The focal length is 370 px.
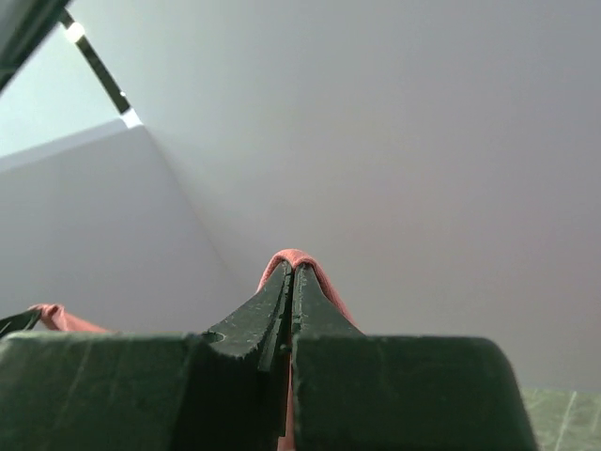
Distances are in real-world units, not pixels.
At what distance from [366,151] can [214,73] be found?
0.39m

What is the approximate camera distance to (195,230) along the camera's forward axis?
1.08 m

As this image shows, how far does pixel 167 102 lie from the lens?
0.93 meters

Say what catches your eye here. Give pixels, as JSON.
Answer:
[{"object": "cloth", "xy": [293, 256]}]

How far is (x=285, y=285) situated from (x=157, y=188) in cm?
98.5

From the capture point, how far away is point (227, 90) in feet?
2.71

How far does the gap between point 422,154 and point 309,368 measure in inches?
27.37

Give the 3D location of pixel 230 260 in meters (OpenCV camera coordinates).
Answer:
(-0.234, 0.111, 1.113)

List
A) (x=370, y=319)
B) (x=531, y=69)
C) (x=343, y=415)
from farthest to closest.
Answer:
(x=370, y=319)
(x=531, y=69)
(x=343, y=415)

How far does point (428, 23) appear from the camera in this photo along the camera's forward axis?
0.58 m

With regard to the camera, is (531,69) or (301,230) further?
(301,230)

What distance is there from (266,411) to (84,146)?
0.99 metres

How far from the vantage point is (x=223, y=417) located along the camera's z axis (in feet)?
0.15

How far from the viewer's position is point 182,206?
1061 mm

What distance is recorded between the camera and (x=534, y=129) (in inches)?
22.59

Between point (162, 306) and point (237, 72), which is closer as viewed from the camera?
point (237, 72)

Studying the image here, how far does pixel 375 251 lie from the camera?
32.81 inches

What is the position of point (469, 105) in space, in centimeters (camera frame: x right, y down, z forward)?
(26.4, -19.4, 60.4)
